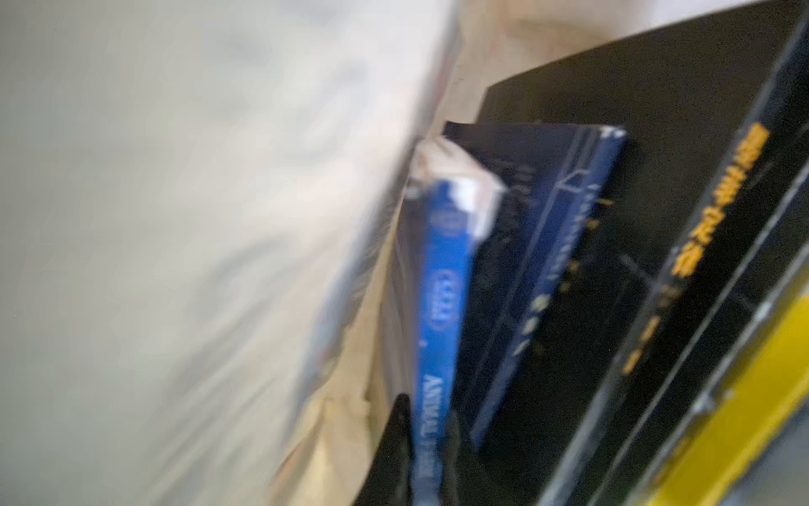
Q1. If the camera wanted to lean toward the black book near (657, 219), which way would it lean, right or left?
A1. right

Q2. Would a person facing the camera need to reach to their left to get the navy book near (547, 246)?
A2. yes

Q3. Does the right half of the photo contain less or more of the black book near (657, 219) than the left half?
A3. more

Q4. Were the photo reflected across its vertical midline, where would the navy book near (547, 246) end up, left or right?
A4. left

